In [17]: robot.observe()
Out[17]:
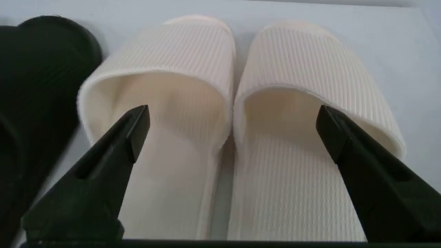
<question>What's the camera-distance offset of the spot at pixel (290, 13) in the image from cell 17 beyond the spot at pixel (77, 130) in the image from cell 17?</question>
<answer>43 millimetres</answer>
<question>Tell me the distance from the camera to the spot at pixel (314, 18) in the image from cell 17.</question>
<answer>255 millimetres</answer>
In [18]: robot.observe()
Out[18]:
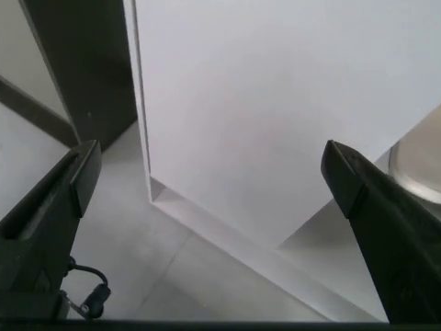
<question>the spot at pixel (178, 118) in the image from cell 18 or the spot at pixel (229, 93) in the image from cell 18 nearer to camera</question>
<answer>the spot at pixel (229, 93) in the image from cell 18</answer>
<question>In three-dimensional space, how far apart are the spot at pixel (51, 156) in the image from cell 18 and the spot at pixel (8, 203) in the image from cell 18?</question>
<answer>146 millimetres</answer>
